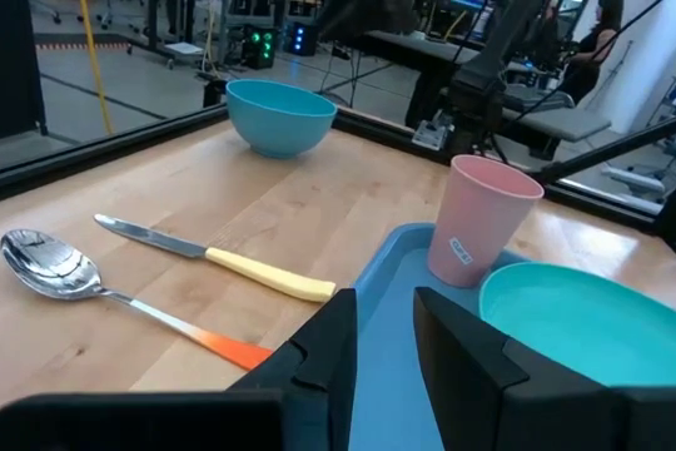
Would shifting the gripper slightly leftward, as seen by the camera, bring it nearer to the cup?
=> no
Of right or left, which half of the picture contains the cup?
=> right
